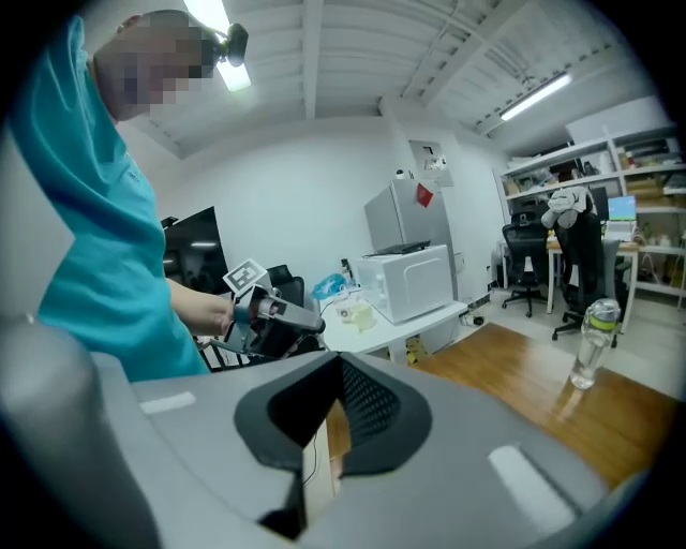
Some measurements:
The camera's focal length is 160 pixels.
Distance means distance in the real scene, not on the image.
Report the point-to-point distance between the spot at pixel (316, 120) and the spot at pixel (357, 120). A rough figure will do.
0.4 metres.
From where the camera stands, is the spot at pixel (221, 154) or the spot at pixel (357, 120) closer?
The spot at pixel (221, 154).
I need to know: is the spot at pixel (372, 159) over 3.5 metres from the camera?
No.
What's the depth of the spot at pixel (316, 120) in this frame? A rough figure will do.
1.3 metres.
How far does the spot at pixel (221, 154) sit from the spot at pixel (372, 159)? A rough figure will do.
1.5 metres.
